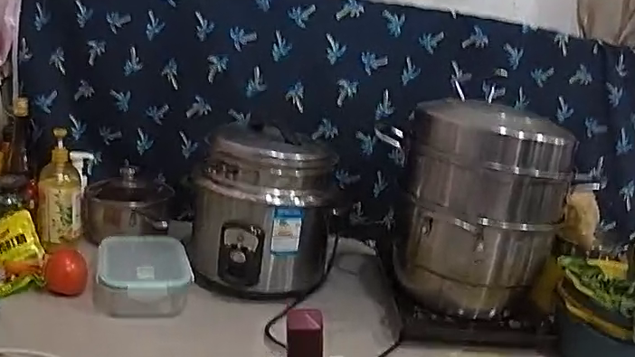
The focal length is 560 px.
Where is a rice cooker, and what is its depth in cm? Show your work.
Position in the image: (265, 183)
Endpoints: (196, 200), (329, 220)
Size in pixels = √((329 − 196)² + (220 − 200)²) = 134 px
Real size ≈ 22.6 cm
Distance from the camera = focal length × real size ÷ size in pixels = 560 × 22.6 ÷ 134 = 94.4 cm
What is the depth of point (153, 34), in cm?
106.9
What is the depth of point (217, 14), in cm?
105.2
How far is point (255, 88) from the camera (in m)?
1.108
